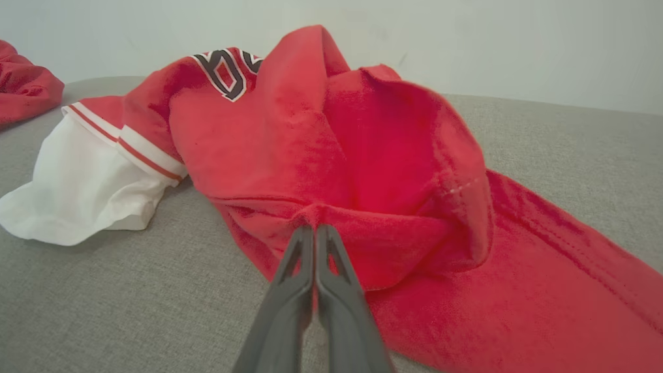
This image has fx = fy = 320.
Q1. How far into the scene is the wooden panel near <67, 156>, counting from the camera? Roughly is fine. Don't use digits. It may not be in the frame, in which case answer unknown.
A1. unknown

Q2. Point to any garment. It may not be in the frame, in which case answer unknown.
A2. <326, 137>

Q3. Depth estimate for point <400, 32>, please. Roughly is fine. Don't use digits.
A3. fifty-three centimetres

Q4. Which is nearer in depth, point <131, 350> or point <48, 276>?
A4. point <131, 350>

